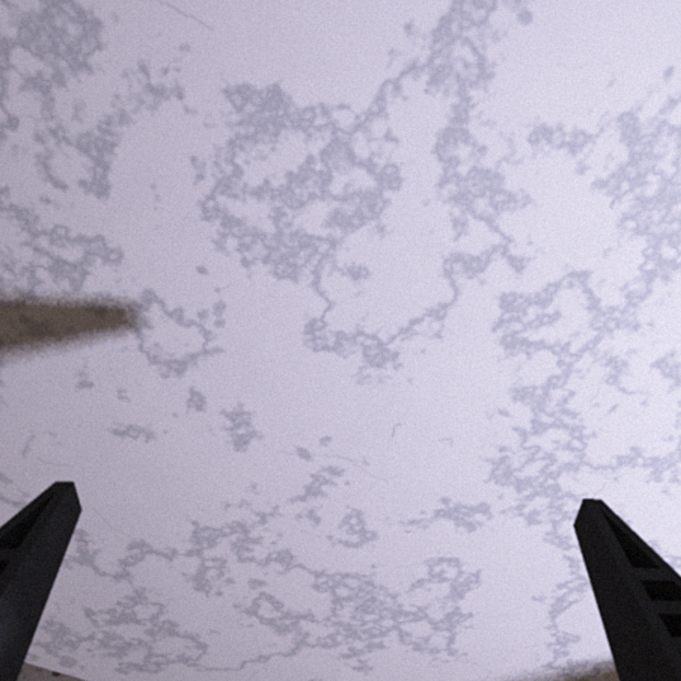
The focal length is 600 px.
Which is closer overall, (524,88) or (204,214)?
(524,88)

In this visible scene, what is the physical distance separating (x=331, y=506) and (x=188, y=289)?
0.119m

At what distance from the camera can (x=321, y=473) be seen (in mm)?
255

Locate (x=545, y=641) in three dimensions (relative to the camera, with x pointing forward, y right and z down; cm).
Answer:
(32.4, 11.0, 16.1)

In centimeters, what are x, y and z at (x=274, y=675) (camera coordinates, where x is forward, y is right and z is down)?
(34.8, -3.8, 19.2)

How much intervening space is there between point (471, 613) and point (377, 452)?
0.408 feet

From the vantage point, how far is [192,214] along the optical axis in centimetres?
19.1

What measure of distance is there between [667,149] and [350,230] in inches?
3.81

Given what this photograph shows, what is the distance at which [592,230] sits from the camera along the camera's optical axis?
0.629 ft

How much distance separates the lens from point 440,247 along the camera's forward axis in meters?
0.196

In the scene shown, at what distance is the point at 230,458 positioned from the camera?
251 mm

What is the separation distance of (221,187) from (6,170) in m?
0.065

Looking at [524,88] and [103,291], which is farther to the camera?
[103,291]

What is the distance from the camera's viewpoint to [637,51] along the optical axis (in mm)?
163

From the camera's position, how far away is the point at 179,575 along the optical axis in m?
0.296

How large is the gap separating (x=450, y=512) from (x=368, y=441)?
0.186ft

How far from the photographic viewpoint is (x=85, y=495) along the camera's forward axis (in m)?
0.265

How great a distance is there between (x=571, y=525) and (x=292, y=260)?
6.98 inches

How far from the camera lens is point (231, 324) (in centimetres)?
21.4

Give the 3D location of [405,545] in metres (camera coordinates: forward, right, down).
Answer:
(0.281, 0.030, 0.095)
